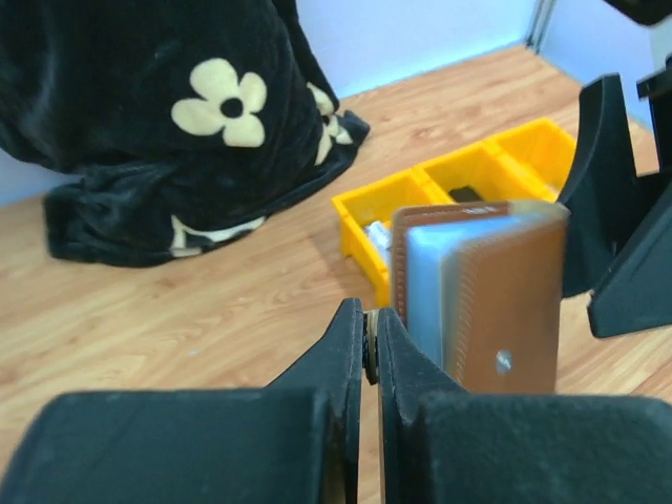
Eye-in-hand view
camera to the spot at pixel (387, 256) distance pls
A. 26.3 centimeters
B. 56.6 centimeters
B
Give me the range from the camera to the spot at pixel (626, 359).
A. 191.2 centimeters
B. 96.8 centimeters
C. 377.8 centimeters
D. 49.0 centimeters
D
Assess if the spot at pixel (636, 185) is at a larger distance from the camera than the spot at pixel (102, 264).
A. Yes
B. No
B
